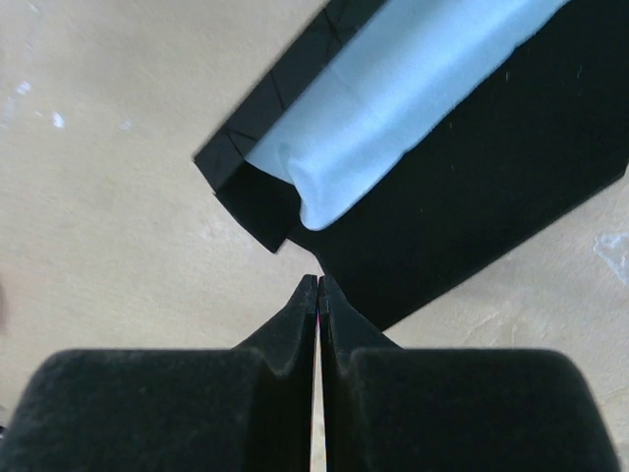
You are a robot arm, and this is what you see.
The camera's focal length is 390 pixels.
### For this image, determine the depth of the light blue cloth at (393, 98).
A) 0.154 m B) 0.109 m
A

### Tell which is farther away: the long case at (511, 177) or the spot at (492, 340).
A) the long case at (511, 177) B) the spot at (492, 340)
B

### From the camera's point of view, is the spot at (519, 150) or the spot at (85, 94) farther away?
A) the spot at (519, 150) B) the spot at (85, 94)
B

